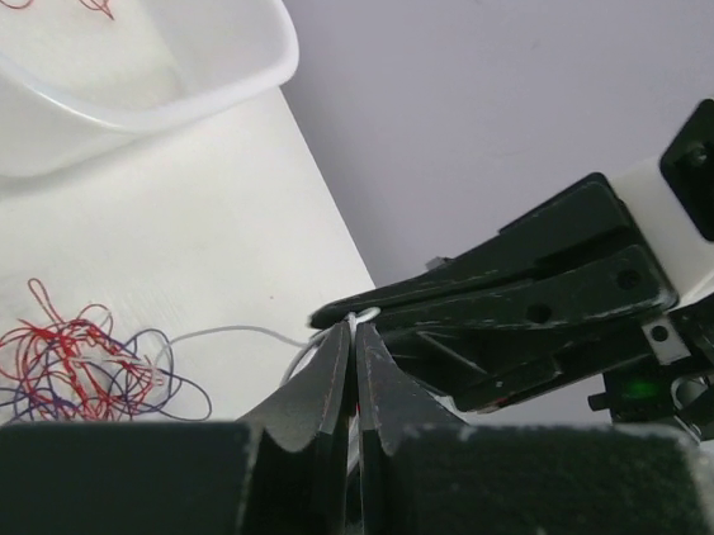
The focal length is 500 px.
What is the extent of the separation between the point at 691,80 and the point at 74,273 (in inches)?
27.14

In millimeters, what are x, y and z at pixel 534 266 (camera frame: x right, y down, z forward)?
(70, 0, 195)

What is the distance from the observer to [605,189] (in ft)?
0.64

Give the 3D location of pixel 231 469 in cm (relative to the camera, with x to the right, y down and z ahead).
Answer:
(-0.9, 1.4, 3.4)

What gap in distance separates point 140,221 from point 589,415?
69.0 centimetres

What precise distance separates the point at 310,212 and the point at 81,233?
1.095 ft

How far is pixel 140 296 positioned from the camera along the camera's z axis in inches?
17.60

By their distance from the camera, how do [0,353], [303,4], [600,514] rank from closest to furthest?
1. [600,514]
2. [0,353]
3. [303,4]

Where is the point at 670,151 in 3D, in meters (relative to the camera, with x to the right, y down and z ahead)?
(0.118, -0.044, 0.187)

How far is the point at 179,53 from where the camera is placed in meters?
0.57

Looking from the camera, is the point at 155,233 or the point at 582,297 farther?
the point at 155,233

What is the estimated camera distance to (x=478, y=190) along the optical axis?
0.73 meters

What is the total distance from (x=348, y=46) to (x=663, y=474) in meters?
0.80

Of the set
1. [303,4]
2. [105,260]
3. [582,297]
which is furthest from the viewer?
[303,4]

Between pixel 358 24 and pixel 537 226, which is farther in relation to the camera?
pixel 358 24

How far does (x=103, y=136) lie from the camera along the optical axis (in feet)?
1.05

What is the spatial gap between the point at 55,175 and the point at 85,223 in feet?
0.15

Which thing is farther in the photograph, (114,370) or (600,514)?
(114,370)

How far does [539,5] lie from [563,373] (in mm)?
580

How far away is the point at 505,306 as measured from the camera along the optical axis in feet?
0.61

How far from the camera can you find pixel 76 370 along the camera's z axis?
38.1 centimetres

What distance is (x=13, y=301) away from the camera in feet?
1.19

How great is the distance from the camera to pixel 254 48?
52.6 centimetres
